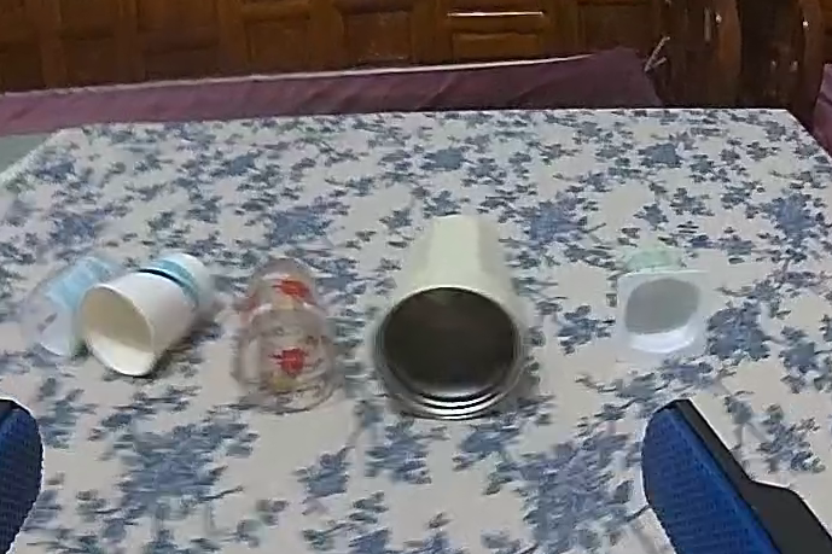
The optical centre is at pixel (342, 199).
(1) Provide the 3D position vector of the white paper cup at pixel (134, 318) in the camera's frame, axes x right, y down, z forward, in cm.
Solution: (-13.9, 7.7, 48.6)
